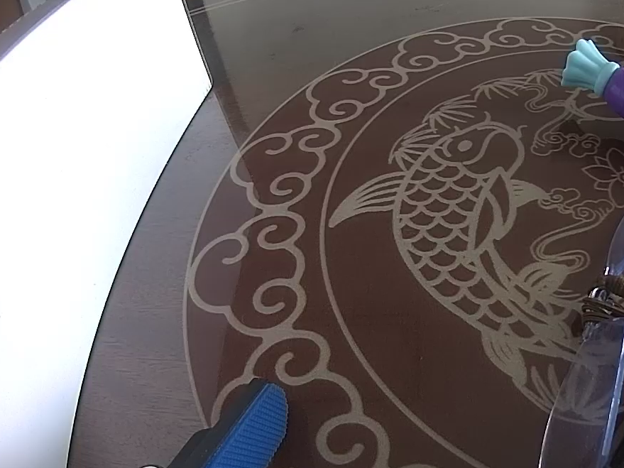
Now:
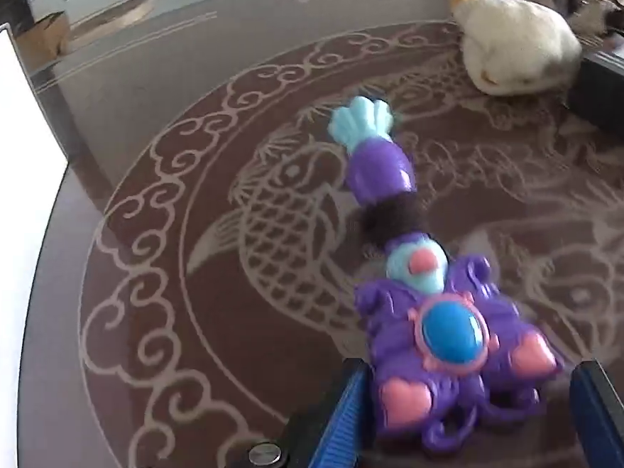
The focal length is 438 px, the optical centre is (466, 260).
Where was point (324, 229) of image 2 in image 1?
[491, 215]
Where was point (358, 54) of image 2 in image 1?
[541, 41]
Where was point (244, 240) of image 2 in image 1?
[400, 206]
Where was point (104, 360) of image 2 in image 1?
[211, 296]
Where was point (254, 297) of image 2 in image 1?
[401, 270]
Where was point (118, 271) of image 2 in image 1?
[249, 207]
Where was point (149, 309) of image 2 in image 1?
[277, 255]
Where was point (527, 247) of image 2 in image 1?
out of view
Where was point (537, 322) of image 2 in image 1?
out of view
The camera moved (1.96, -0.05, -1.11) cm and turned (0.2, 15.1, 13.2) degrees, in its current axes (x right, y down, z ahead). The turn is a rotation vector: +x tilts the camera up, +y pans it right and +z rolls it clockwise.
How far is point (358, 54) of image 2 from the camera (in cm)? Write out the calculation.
In image 1: (541, 41)
Lens distortion: too large to triangulate
Estimated depth ≈ 24.5 cm
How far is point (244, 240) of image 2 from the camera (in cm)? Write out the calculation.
In image 1: (400, 206)
Lens distortion: too large to triangulate
Estimated depth ≈ 15.5 cm
